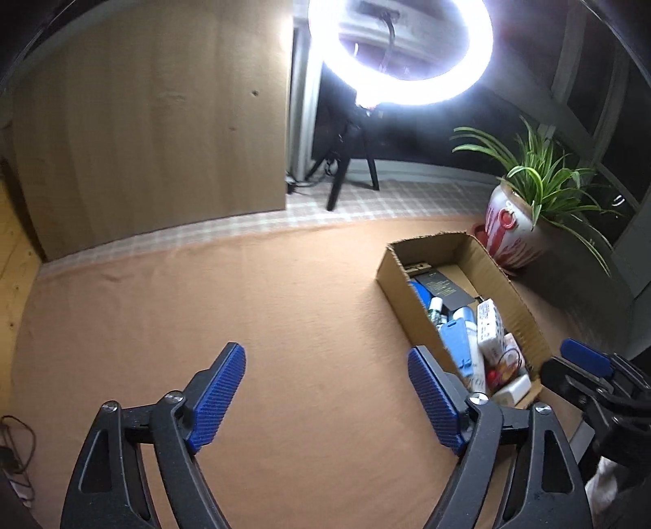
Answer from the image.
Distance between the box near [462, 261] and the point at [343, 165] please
The straight-line distance between the box near [462, 261] and the point at [343, 165] is 261 millimeters.
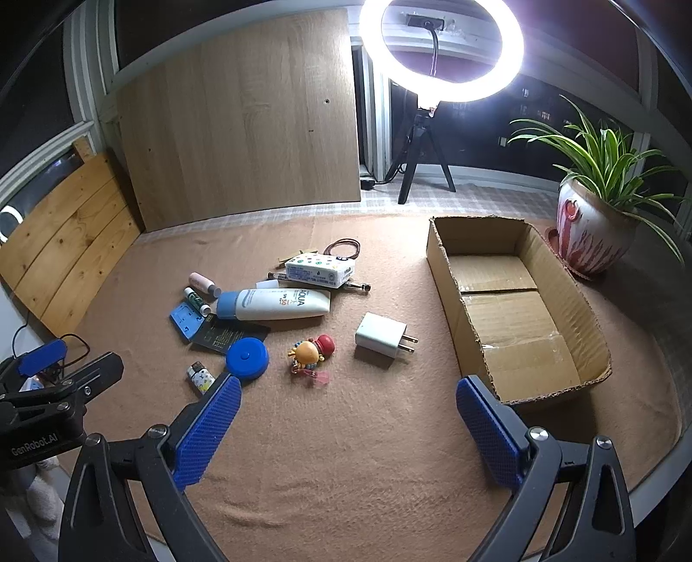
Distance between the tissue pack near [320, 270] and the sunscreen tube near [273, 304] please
The straight-line distance between the tissue pack near [320, 270] and the sunscreen tube near [273, 304] is 69 millimeters.
